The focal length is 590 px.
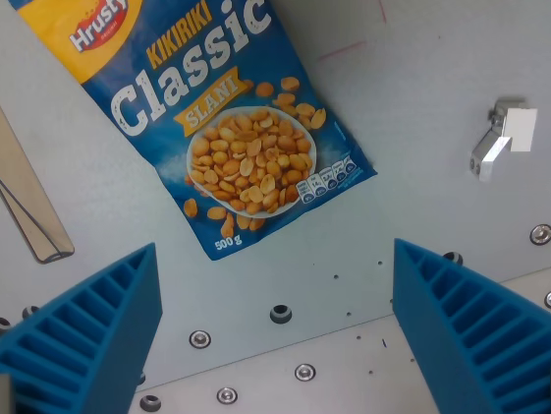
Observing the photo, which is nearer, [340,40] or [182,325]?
[340,40]

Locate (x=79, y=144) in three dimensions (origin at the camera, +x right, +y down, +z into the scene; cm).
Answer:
(-11.1, -3.6, 33.7)

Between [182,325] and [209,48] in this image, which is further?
[182,325]

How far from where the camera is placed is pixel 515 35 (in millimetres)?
319

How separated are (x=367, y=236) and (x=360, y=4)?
0.444 feet

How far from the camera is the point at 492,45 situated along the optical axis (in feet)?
1.054

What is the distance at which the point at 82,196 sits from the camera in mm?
350

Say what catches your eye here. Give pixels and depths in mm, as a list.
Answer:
- metal table plate (424, 79): 328 mm

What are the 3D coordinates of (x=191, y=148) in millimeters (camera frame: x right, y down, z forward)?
(-46, -32, 324)

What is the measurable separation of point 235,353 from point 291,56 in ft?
0.666

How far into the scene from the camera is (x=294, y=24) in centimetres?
31.4

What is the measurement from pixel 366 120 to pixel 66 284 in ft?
0.692

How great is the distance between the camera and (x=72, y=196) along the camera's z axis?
0.350 meters

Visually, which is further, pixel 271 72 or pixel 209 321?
pixel 209 321

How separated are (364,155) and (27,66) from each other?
19.1cm

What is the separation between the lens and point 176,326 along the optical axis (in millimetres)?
390

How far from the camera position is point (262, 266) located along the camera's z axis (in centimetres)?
37.3

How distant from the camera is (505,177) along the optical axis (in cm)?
35.2
